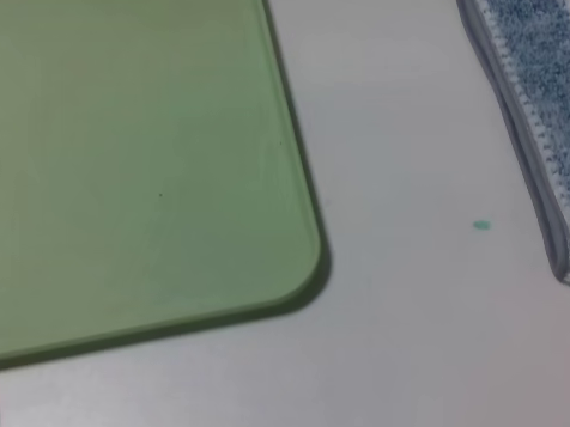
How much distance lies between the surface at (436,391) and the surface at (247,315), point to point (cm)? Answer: 10.1 centimetres
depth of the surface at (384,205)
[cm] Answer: 41.3 centimetres
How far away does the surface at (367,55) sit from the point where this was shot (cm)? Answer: 47.2 centimetres
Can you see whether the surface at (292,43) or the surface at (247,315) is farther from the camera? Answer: The surface at (292,43)
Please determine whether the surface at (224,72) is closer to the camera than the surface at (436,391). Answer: No
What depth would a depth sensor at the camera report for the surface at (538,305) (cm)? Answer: 37.7 centimetres
